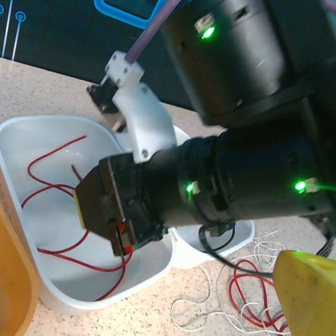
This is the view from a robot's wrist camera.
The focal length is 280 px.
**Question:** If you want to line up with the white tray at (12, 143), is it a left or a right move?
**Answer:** left

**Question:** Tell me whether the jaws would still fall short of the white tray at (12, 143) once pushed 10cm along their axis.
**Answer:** yes

